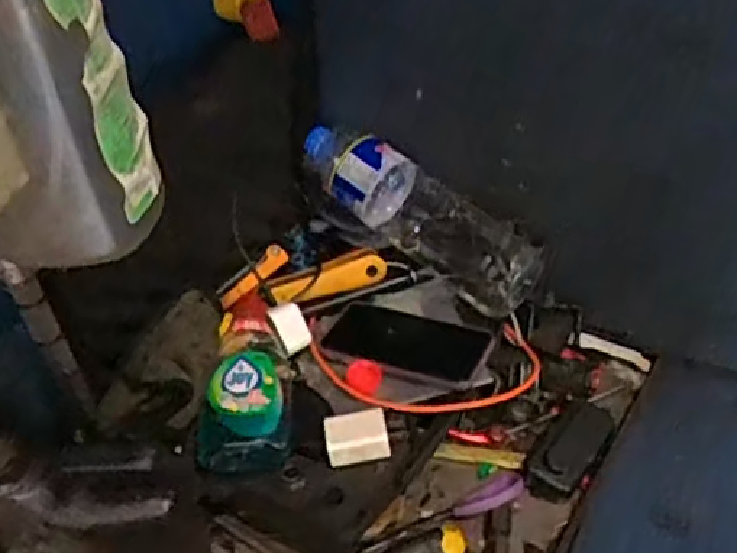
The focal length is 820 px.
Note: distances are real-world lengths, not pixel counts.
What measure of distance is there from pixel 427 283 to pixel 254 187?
0.653ft

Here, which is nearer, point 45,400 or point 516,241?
point 45,400

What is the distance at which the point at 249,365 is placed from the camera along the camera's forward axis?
0.675 m

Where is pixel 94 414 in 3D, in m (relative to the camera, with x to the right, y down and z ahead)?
(-0.213, 0.108, 0.637)

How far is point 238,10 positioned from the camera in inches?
28.74

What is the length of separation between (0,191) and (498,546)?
1.666 ft

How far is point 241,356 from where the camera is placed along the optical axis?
67.9cm

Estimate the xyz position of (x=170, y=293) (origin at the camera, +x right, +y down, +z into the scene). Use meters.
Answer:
(-0.181, 0.016, 0.749)

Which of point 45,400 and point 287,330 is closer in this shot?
point 45,400

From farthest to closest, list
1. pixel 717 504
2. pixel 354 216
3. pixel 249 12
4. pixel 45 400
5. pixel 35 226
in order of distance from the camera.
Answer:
pixel 717 504, pixel 354 216, pixel 249 12, pixel 45 400, pixel 35 226

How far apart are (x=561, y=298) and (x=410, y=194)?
7.37 inches

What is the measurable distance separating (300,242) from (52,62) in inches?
24.46

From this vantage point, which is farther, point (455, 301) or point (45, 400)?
point (455, 301)

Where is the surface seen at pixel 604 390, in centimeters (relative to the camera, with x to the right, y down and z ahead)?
(23.2, 11.2, 79.1)

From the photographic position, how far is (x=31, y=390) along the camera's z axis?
2.042 ft

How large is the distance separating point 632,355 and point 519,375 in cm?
14.0

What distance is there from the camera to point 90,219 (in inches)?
11.38

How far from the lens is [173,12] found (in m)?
0.716

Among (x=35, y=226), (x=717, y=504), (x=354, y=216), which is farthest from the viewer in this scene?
(x=717, y=504)

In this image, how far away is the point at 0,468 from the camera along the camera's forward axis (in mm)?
518

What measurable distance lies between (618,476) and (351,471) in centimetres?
43.9

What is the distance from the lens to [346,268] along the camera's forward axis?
2.703 ft

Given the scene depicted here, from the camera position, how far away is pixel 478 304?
763 millimetres
